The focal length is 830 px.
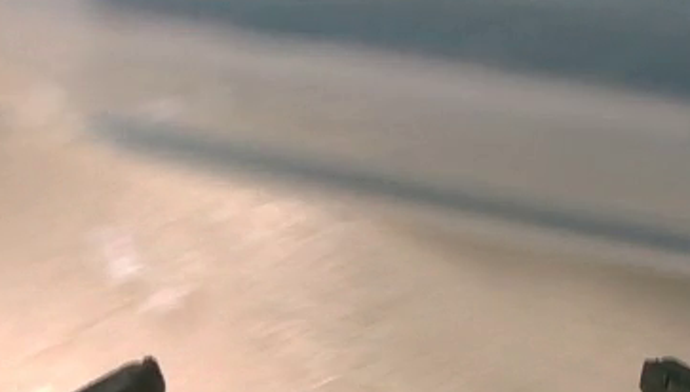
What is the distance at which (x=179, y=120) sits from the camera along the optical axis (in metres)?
0.322

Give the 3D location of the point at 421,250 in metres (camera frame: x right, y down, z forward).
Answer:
(0.028, 0.019, 0.293)

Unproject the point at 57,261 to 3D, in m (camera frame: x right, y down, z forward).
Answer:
(-0.110, 0.025, 0.328)

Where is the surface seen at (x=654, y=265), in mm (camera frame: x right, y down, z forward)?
(106, 24, 273)

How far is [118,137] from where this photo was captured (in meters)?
0.327

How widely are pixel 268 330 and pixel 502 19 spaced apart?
0.462 ft

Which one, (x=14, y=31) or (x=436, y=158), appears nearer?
(x=436, y=158)

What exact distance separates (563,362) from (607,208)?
55 millimetres

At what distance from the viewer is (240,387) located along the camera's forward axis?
0.999 feet

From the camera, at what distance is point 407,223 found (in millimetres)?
296

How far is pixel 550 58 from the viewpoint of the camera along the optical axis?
289mm

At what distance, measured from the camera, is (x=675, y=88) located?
277 mm

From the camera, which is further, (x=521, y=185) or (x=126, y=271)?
(x=126, y=271)

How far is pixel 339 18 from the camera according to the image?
12.21 inches

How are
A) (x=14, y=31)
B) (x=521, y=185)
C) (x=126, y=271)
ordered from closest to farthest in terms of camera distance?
(x=521, y=185), (x=126, y=271), (x=14, y=31)

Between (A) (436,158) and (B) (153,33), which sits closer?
(A) (436,158)

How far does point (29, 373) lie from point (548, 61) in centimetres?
22.8

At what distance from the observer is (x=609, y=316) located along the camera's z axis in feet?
0.901

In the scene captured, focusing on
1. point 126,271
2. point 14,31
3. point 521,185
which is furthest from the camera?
point 14,31

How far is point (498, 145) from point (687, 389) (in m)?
0.176

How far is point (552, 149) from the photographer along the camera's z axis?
0.937 feet

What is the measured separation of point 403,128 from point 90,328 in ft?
0.464

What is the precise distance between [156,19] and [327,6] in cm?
6.9
